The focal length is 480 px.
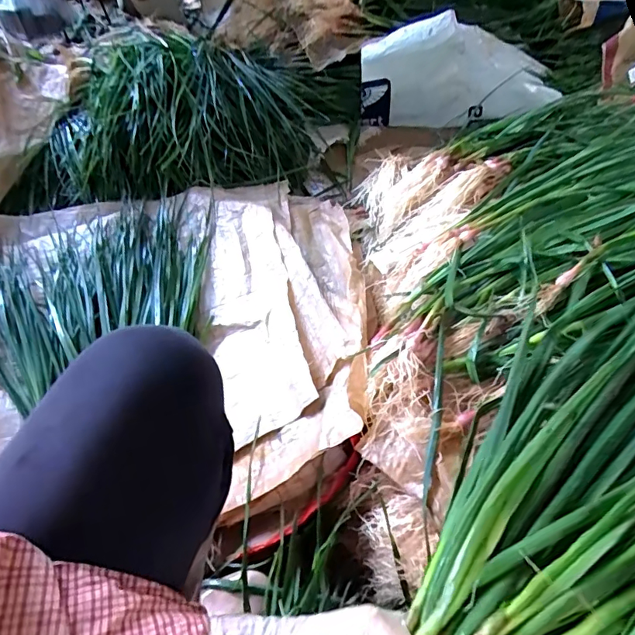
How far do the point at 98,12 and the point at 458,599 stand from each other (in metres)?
1.75

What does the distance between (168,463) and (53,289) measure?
1.975 ft

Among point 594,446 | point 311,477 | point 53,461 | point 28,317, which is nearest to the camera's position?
point 53,461

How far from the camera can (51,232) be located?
89.5cm

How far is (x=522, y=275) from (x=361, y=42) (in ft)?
2.80

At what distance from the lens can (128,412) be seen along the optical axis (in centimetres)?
32.0

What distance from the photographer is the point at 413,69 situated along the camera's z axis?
111.3 cm

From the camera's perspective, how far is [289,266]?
75.3 cm

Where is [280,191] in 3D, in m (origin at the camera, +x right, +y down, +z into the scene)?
(-0.075, -0.251, 0.948)

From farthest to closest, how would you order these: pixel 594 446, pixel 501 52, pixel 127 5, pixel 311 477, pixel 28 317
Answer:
1. pixel 127 5
2. pixel 501 52
3. pixel 28 317
4. pixel 311 477
5. pixel 594 446

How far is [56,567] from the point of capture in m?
0.30

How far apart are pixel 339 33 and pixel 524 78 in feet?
1.50

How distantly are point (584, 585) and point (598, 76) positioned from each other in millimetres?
1265

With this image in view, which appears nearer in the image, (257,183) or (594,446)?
(594,446)

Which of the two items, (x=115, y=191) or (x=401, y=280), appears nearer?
(x=401, y=280)

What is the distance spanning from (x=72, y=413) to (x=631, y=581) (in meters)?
0.36

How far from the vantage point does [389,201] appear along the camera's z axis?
782 mm

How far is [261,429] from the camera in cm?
63.5

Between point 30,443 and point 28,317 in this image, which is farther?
point 28,317

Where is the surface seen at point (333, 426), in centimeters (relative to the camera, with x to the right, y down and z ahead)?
(1.8, 12.3, 54.5)

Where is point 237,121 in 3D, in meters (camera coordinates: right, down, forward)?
(-0.168, -0.412, 0.990)

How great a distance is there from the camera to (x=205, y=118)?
2.881 ft

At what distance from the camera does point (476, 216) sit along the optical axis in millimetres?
633
